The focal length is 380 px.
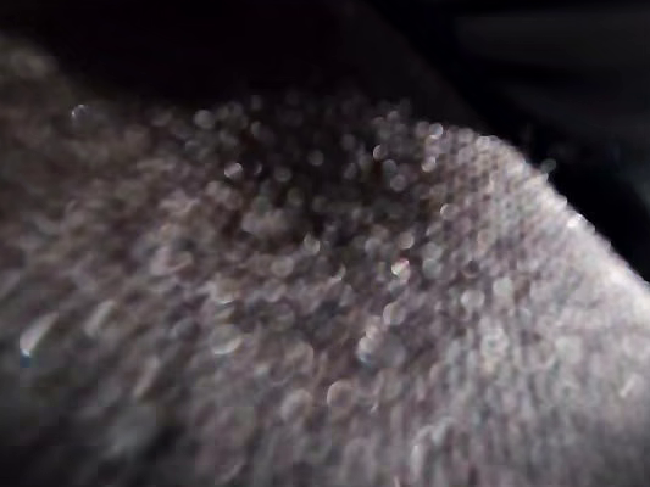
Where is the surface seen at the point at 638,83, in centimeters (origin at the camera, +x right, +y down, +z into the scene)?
(5.4, -2.8, 6.5)

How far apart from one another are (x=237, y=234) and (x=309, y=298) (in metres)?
0.012

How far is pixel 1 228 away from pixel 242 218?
0.89 inches

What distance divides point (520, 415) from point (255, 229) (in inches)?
1.49

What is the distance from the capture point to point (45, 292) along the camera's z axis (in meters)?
0.035

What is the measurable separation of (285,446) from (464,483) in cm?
1.8

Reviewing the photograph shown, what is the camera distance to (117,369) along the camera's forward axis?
3.4 centimetres

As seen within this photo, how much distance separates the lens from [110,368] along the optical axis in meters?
0.034

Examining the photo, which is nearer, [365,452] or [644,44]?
[365,452]

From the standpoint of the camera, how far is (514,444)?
40 millimetres

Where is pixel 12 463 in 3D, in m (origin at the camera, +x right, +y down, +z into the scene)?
(-0.022, 0.016, 0.028)

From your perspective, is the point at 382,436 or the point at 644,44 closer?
the point at 382,436

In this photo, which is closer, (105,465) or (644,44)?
(105,465)

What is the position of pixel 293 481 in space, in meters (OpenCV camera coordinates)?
(-0.003, 0.021, 0.033)

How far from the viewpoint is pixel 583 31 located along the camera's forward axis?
0.203 feet

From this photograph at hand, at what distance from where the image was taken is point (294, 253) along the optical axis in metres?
0.048

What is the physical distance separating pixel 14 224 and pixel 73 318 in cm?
1.1

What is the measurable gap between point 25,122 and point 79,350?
2.7 cm

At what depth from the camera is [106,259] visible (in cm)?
3.9

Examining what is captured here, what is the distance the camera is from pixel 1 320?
33 mm

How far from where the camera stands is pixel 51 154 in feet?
0.141
